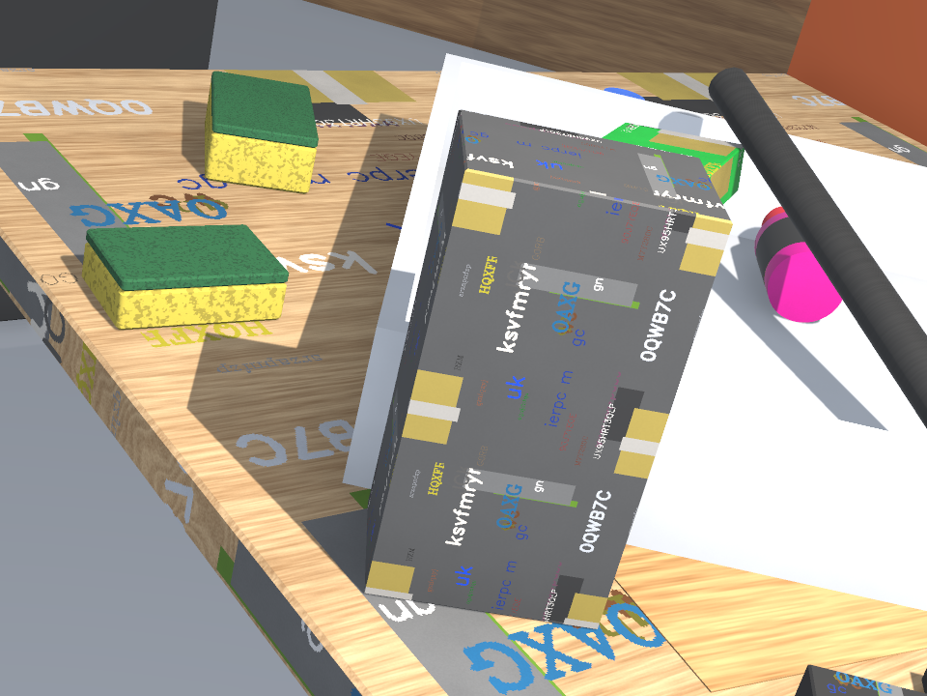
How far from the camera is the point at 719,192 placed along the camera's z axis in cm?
82.3

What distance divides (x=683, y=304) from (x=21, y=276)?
1.225ft

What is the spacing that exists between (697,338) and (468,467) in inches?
12.50

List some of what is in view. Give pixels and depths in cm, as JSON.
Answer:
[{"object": "sponge", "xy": [260, 133], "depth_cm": 84.7}]

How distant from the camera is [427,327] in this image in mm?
496

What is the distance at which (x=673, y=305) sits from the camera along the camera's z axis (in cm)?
49.4

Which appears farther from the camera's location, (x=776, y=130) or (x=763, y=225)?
(x=763, y=225)

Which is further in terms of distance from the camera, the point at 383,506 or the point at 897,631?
the point at 897,631

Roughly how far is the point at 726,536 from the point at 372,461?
0.498 feet

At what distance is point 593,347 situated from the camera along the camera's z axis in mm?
501

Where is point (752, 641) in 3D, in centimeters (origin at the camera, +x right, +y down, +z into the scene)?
(11.4, 11.6, 57.4)

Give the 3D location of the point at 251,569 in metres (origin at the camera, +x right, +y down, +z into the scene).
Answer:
(-0.081, 0.085, 0.557)

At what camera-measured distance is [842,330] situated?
0.865 m

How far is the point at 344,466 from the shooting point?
0.621m

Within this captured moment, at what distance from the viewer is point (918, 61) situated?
4.244ft

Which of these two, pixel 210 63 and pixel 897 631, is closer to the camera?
pixel 897 631

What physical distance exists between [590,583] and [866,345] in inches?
14.53

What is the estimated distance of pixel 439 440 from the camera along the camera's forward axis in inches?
20.31
